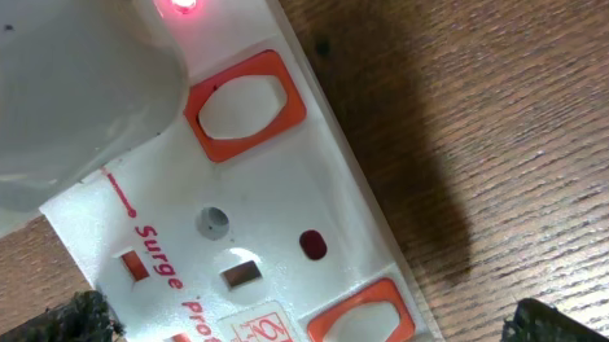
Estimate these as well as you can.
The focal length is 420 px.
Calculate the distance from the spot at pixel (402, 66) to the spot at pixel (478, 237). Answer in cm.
Estimated: 4.8 centimetres.

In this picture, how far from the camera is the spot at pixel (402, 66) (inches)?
Its depth is about 3.8 inches.

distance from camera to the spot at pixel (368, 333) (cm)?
9.1 centimetres or so.

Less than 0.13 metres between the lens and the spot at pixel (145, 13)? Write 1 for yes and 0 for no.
1

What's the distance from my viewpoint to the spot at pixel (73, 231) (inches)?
Approximately 3.7 inches.

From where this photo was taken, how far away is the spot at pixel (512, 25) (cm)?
It's roughly 9.2 centimetres from the lens.

